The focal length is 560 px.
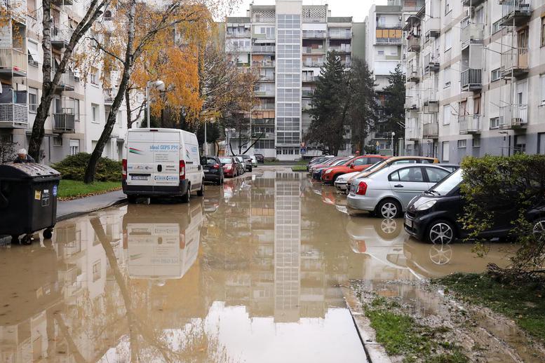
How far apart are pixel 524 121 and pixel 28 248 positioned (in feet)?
91.6

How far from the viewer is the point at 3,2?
2927cm

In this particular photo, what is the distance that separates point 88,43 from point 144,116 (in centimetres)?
1855

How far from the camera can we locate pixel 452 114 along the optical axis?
4425 centimetres

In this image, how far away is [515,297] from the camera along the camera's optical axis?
22.4 ft

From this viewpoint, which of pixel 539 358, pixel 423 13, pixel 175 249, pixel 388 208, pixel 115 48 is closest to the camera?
pixel 539 358

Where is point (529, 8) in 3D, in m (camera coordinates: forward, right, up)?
(30.48, 14.07, 9.47)

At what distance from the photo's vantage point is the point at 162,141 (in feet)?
62.9

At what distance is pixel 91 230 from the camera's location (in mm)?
13597

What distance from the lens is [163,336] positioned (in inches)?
220

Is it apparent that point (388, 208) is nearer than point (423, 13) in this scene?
Yes

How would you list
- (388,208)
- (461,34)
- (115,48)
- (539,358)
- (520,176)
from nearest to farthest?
(539,358), (520,176), (388,208), (115,48), (461,34)

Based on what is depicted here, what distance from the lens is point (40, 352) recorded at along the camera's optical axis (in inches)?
203

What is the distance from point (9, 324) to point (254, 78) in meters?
41.7

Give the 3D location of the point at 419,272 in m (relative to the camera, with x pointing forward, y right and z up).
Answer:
(8.90, 2.37, -1.46)

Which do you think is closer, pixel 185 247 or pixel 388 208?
pixel 185 247

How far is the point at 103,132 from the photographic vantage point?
25.7 meters

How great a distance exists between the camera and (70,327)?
5.89m

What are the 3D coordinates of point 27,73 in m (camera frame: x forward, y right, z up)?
(33.99, -14.83, 6.52)

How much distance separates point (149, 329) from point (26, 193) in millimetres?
6322

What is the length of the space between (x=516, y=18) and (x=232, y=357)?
31715 mm

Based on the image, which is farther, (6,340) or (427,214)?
(427,214)

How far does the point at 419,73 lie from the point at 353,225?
42848 mm
